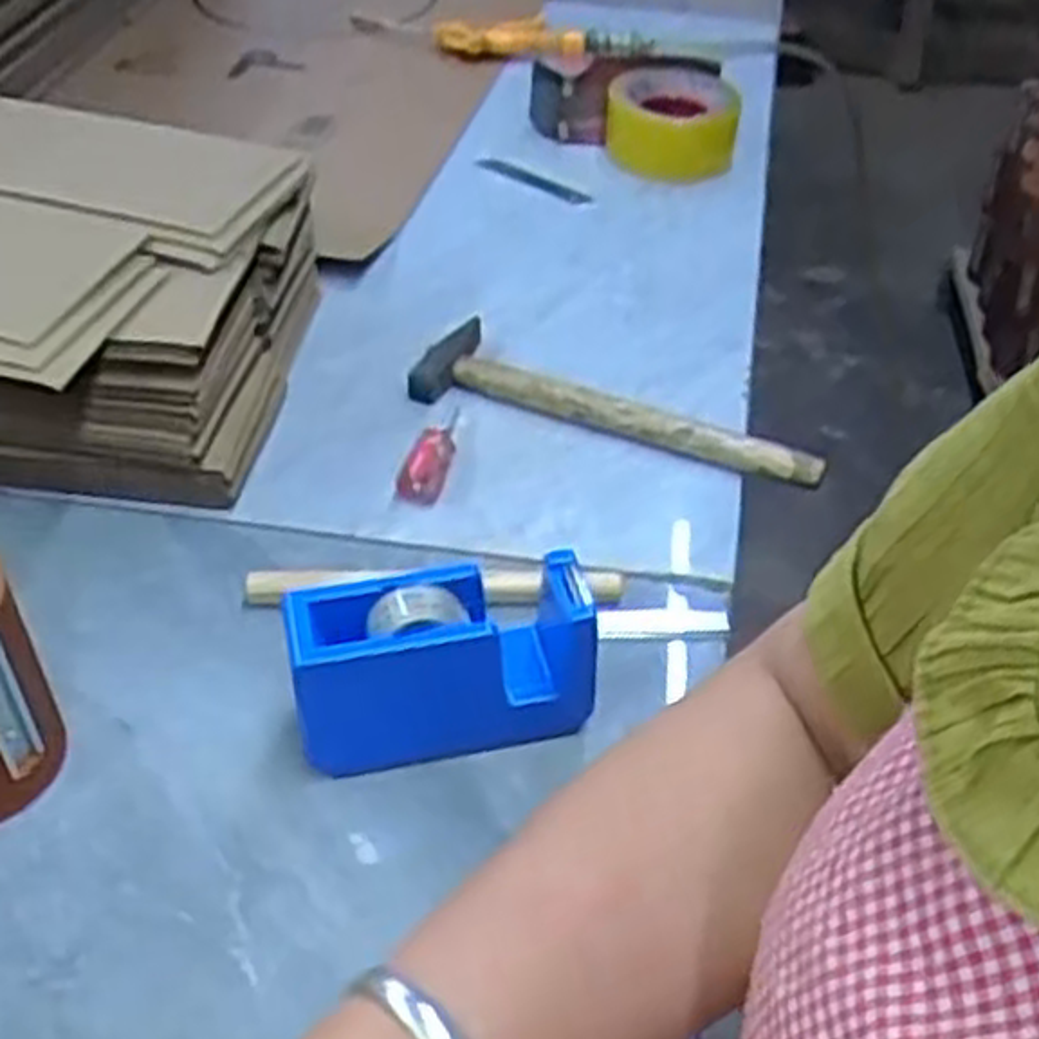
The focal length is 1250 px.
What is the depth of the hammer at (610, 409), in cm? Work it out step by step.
Edge pixels: (412, 369), (824, 461)
Actual span across the line of sight ≈ 24.6 cm
Span in the image = √((824 − 412)² + (461 − 369)²) = 422 px
Distance from the camera = focal length × actual span ÷ span in the image = 1250 × 24.6 ÷ 422 = 72.9 cm
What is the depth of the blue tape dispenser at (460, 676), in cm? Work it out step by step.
Edge pixels: (292, 688), (596, 635)
Actual span across the line of sight ≈ 13.5 cm
Span in the image = √((596 − 292)² + (688 − 635)²) = 309 px
Distance from the camera = focal length × actual span ÷ span in the image = 1250 × 13.5 ÷ 309 = 54.6 cm
